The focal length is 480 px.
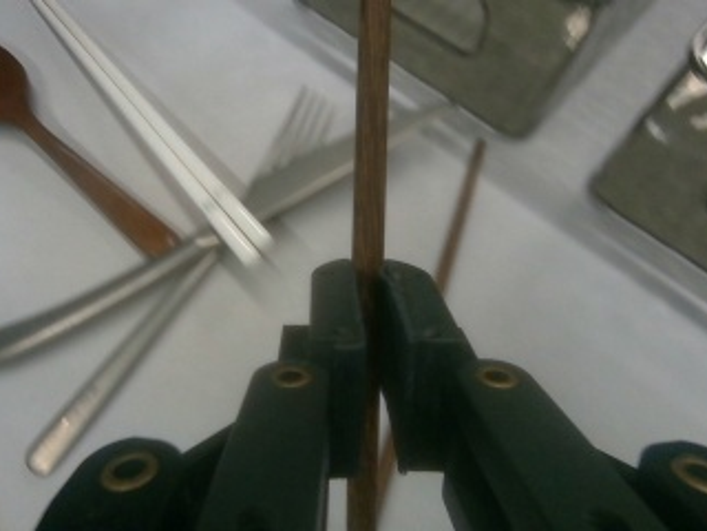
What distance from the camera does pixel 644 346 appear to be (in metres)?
0.195

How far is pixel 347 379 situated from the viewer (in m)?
0.072

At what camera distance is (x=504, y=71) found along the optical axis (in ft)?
0.653

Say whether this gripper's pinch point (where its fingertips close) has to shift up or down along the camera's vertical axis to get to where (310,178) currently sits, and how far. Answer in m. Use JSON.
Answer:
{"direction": "up", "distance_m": 0.046}

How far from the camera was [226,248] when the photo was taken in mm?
209

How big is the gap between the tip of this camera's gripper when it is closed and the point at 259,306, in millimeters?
98

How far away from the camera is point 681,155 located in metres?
0.172

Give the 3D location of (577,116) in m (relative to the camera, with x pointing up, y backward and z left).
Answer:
(0.071, -0.234, -0.106)

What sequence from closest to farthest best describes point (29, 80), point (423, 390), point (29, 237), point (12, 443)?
point (423, 390) → point (12, 443) → point (29, 237) → point (29, 80)

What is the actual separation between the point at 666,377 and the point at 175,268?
0.199 metres

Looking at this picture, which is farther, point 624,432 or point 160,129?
point 160,129

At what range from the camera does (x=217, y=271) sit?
206 mm

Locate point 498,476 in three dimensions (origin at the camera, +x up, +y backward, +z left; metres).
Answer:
(-0.025, -0.058, -0.017)

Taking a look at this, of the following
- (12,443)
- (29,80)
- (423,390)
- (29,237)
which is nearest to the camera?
(423,390)

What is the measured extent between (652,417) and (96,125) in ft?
0.911

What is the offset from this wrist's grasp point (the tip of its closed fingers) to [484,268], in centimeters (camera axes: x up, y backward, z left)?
(0.7, -9.4, -5.3)

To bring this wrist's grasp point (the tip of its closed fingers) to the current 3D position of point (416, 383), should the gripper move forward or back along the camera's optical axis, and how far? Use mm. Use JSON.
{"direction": "back", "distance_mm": 38}

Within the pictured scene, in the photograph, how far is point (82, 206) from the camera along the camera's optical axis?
218mm

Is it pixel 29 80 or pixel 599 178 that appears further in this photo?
pixel 29 80

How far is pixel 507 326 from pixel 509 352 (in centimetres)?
1.1

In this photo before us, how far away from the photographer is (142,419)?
0.184m

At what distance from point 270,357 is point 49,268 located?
0.361ft

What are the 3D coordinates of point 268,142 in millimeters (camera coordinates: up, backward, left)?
(59, -229, 41)

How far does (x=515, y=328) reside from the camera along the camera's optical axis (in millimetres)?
197

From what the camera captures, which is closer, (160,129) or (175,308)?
(175,308)

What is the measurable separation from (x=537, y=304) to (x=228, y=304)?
12.8cm
